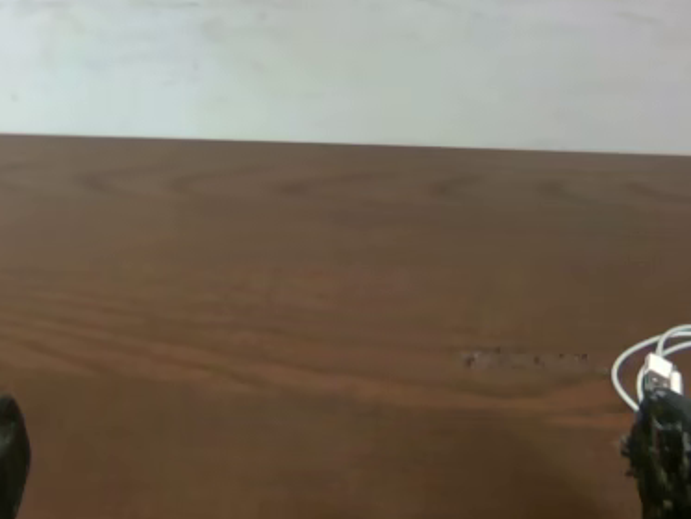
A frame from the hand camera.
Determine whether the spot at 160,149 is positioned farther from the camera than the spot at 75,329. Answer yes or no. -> Yes.
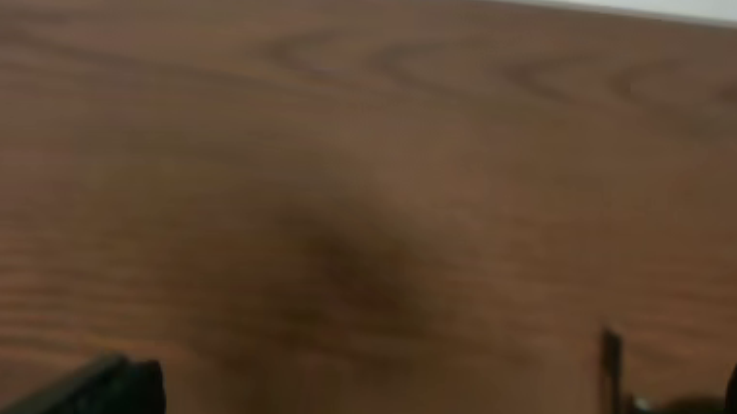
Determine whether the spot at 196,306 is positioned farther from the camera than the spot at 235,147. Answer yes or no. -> No.
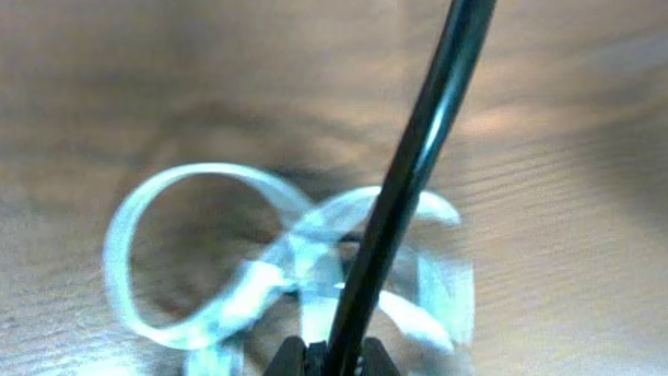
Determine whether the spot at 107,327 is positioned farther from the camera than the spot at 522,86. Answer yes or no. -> No.
